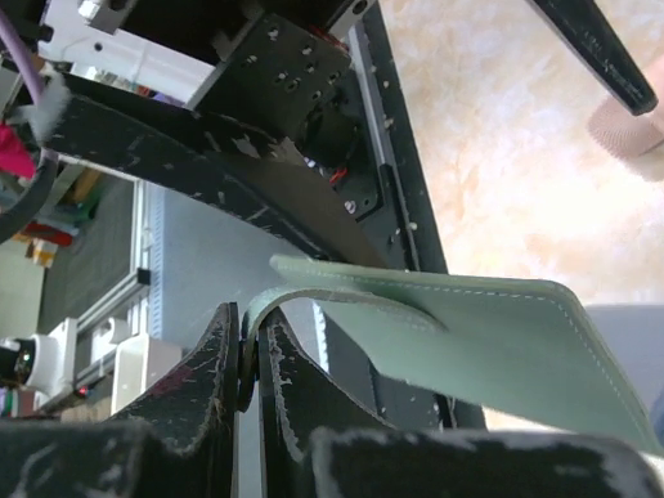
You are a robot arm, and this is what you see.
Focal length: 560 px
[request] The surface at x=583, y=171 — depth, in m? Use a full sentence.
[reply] In camera coordinates, the surface at x=583, y=171 has a depth of 0.440 m.
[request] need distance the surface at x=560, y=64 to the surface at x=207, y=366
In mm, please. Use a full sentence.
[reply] The distance from the surface at x=560, y=64 to the surface at x=207, y=366 is 464 mm.
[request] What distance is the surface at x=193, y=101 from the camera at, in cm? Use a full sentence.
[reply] Looking through the camera, the surface at x=193, y=101 is about 17.9 cm away.
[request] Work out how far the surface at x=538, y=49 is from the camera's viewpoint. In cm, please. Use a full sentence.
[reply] The distance between the lens and the surface at x=538, y=49 is 49.4 cm.
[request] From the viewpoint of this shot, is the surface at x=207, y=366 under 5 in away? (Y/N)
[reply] Y
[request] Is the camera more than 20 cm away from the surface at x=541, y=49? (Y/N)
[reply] Y
